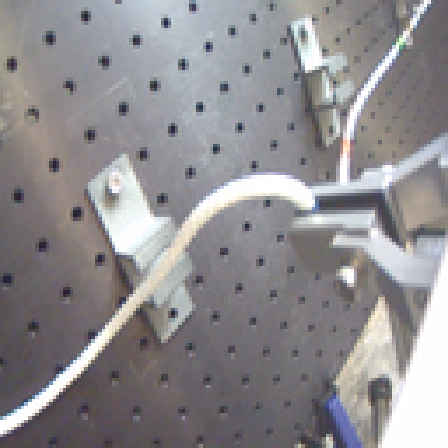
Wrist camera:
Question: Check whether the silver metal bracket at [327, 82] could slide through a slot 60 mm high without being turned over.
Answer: Yes.

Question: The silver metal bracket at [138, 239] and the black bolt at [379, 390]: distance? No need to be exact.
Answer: ~573 mm.

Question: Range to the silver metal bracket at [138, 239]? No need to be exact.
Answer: ~204 mm.

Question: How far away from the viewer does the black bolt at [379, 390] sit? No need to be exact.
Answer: ~616 mm.

